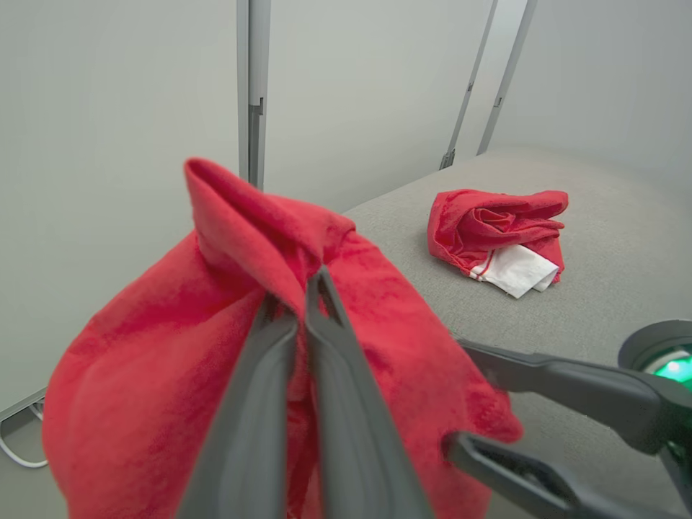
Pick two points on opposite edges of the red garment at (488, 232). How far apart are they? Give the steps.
Actual span ≈ 17.4 cm
Endpoints: (427, 229), (558, 236)
Apparent span = √((558 - 427)² + (236 - 229)²) = 131 px
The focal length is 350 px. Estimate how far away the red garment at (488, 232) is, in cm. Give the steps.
Distance from the camera = focal length · actual span / apparent span = 350 · 17.4 / 131 = 46.5 cm
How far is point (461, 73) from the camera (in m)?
1.30
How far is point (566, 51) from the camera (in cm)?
110.7
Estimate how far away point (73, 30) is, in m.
0.43
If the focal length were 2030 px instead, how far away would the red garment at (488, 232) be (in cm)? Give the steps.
Distance from the camera = focal length · actual span / apparent span = 2030 · 17.4 / 131 = 269.6 cm
